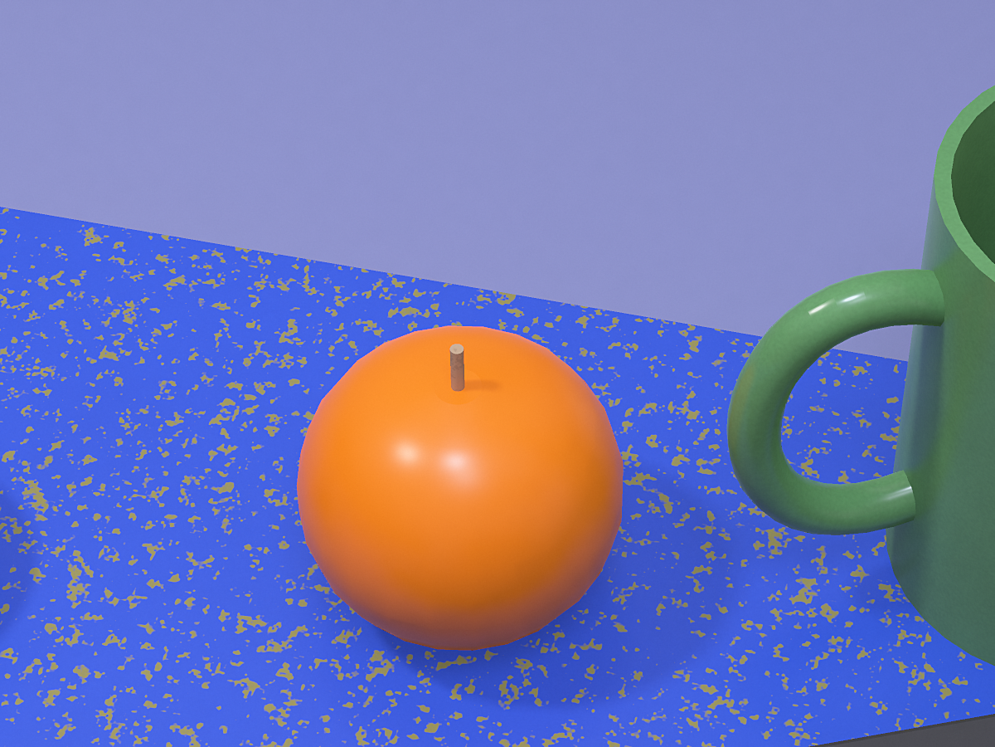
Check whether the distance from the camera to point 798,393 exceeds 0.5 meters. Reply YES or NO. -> YES.
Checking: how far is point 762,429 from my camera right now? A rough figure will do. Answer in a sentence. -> The camera is separated from point 762,429 by 0.54 meters.
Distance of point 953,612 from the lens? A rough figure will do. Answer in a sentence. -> Measured from the camera, point 953,612 is 0.57 meters away.
